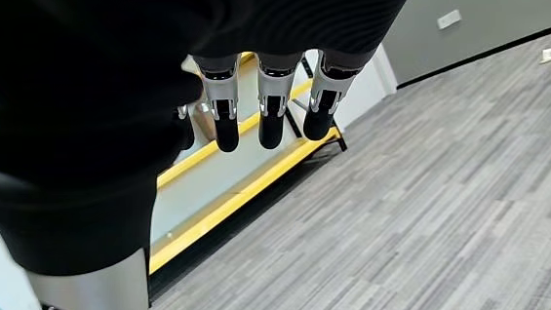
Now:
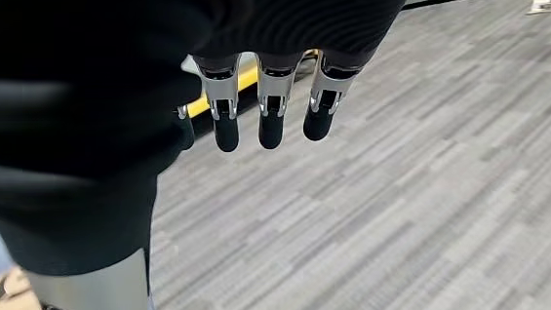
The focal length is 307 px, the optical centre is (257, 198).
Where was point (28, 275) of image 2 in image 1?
on the gripper
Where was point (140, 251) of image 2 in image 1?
on the gripper
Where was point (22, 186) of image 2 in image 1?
on the gripper
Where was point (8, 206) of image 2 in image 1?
on the gripper
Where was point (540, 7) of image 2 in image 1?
out of view
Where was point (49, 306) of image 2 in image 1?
on the gripper
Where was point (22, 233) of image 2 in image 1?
on the gripper
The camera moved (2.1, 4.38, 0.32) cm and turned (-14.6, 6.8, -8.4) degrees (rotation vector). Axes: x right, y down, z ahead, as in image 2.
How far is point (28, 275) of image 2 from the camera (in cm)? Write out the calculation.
In image 1: it moves with the camera, so can't triangulate
Estimated depth: about 6.0 cm
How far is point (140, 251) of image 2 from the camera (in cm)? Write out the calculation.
In image 1: it moves with the camera, so can't triangulate
Estimated depth: about 6.7 cm
